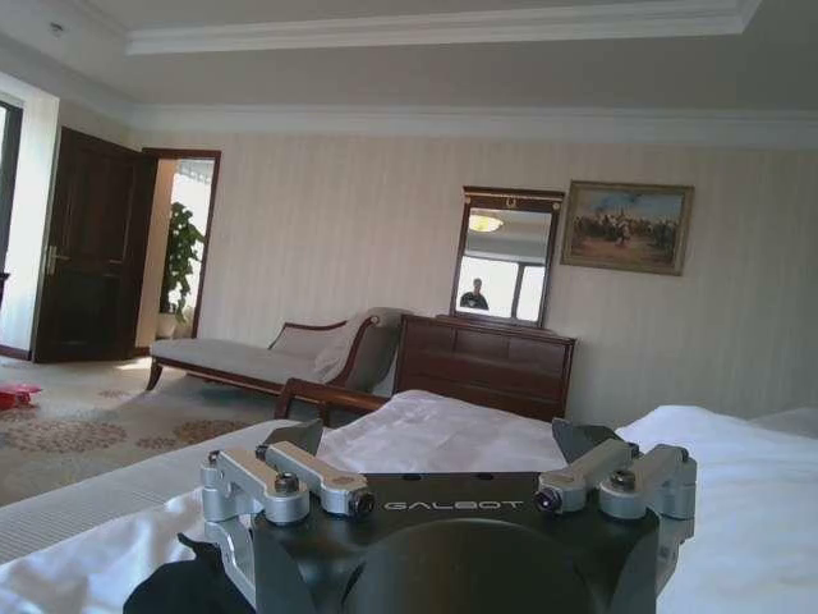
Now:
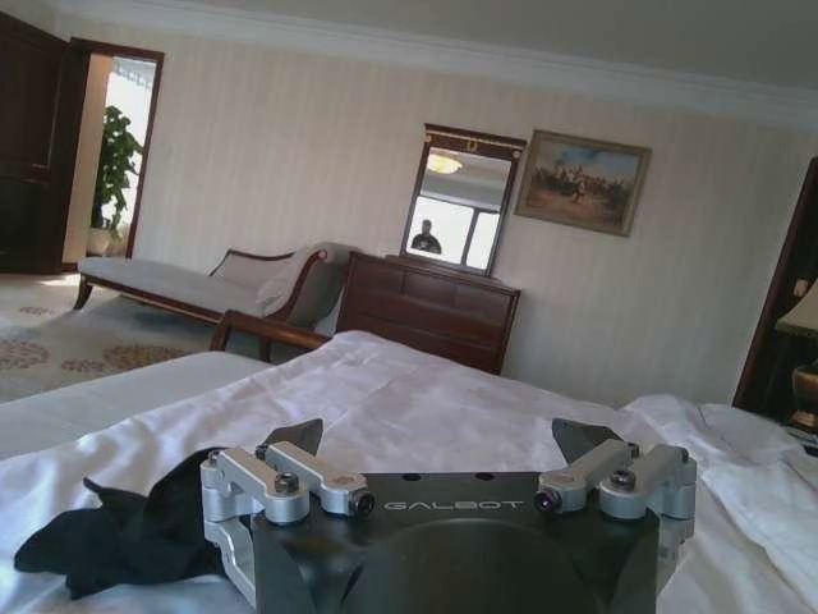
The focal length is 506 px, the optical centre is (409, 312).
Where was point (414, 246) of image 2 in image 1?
[463, 304]
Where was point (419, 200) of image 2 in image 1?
[465, 260]
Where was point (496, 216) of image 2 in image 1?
[542, 268]
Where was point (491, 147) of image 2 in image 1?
[530, 202]
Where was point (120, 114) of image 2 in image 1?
[184, 208]
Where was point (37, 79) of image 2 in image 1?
[115, 187]
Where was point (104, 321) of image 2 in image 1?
[173, 400]
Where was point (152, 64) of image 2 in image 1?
[211, 162]
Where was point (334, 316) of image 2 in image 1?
[390, 378]
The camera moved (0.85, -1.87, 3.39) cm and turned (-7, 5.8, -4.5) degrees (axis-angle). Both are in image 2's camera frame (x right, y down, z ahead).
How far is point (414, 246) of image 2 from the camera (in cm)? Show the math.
Match in image 1: (463, 304)
Lens distortion: small
Without the rotation = (463, 304) rotated by (7, -5.8, 4.5) degrees = (415, 244)
Shift in y = 244 - 246 = -2 px, too small to triangulate
Depth ≈ 372.3 cm
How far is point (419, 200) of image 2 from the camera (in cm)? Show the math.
Match in image 1: (465, 260)
Lens distortion: small
Without the rotation = (465, 260) rotated by (7, -5.8, 4.5) degrees = (421, 200)
Shift in x = 421 - 419 = 2 px, too small to triangulate
Depth ≈ 368.8 cm
